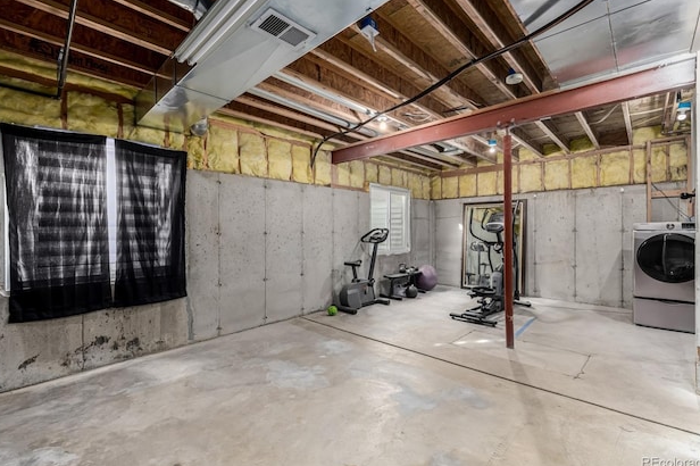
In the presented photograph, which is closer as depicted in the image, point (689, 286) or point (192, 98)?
point (192, 98)

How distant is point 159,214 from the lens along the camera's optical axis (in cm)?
364

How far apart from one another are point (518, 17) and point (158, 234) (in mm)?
3918

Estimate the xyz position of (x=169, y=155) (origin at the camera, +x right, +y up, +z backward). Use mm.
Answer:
(-2104, 911, -3716)

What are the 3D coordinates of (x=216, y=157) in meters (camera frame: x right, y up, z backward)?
(-1.75, 0.99, -4.16)

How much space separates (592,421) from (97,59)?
507 cm

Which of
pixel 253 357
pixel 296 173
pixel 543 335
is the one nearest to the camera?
pixel 253 357

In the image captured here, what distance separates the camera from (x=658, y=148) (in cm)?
513

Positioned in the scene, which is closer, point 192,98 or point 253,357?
point 192,98

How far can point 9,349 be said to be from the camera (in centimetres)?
282

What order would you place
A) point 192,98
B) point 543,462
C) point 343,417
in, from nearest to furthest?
1. point 543,462
2. point 343,417
3. point 192,98

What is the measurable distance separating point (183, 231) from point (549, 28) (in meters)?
3.98

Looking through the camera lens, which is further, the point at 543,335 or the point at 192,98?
the point at 543,335

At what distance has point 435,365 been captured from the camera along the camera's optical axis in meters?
3.20

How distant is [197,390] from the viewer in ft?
9.04

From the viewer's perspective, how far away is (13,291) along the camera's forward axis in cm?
279

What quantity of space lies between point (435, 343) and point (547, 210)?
4116 millimetres

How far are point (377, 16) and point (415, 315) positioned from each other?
13.5 ft

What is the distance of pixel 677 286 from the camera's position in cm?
420

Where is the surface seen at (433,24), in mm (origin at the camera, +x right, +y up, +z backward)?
(621, 1546, -2336)

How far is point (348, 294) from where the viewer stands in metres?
5.31

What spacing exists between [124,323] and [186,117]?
2300 millimetres

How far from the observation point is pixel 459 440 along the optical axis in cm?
206
